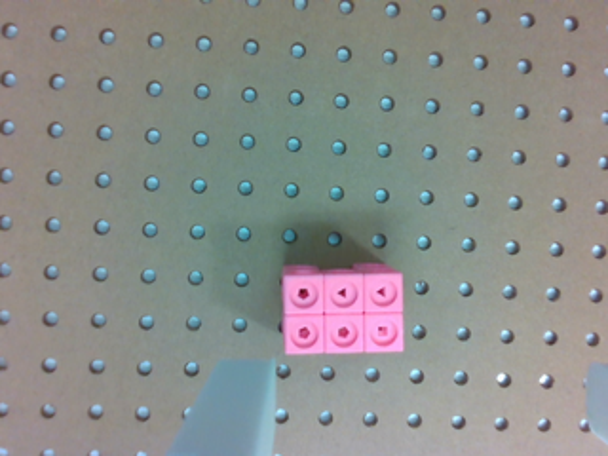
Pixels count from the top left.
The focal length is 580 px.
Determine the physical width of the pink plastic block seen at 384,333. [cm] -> About 1.9 centimetres
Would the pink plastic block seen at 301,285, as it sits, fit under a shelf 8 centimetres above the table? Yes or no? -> Yes
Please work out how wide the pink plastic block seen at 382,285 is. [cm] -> About 1.8 centimetres
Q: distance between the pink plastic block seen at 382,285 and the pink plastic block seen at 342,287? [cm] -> About 2.0 centimetres
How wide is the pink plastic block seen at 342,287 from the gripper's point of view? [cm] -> About 1.8 centimetres
